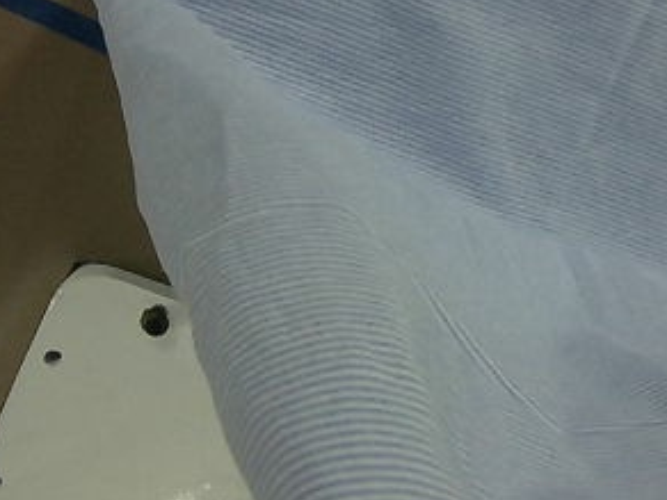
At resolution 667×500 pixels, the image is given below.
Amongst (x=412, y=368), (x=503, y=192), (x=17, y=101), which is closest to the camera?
(x=412, y=368)

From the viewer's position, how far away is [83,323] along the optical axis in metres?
0.420

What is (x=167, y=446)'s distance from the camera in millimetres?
449

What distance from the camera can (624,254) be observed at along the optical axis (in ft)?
1.506

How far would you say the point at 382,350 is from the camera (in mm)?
167

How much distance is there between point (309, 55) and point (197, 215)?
20.2 cm

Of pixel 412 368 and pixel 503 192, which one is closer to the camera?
pixel 412 368

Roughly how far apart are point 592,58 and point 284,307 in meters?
0.283

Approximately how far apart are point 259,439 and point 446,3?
10.72 inches

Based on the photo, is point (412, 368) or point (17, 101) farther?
point (17, 101)

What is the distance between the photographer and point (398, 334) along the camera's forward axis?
174 mm

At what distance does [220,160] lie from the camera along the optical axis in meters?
0.219

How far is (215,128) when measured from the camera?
235 millimetres

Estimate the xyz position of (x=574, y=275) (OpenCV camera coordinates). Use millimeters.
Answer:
(97, 10, 431)

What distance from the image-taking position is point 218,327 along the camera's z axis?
0.183 meters

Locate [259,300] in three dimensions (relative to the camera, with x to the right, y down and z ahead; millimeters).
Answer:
(-12, 8, 177)

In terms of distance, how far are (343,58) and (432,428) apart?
0.260 metres

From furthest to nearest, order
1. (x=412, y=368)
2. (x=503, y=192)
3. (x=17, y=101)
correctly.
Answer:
(x=503, y=192)
(x=17, y=101)
(x=412, y=368)

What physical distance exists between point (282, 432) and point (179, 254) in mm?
58

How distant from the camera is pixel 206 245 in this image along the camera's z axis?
7.72 inches

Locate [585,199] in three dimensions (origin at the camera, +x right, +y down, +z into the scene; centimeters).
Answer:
(10.5, -2.1, 44.7)
